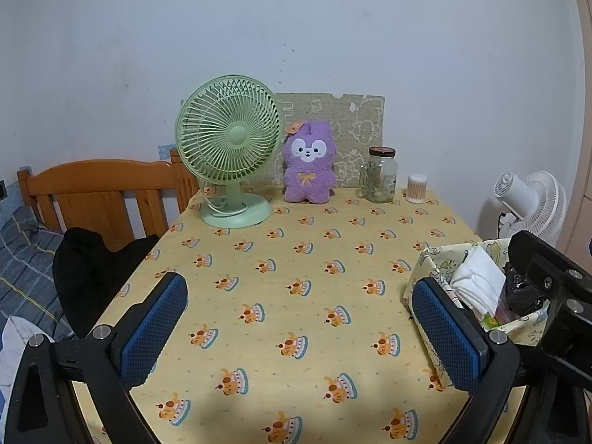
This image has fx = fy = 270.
the purple plush toy @ (309,168) width estimate: 12.4 cm
length estimate for the purple plush toy @ (309,168): 22.4 cm
the table @ (295,286) vs the green fan @ (229,149) farther: The green fan
depth reading for the purple plush toy @ (309,168): 68.4 cm
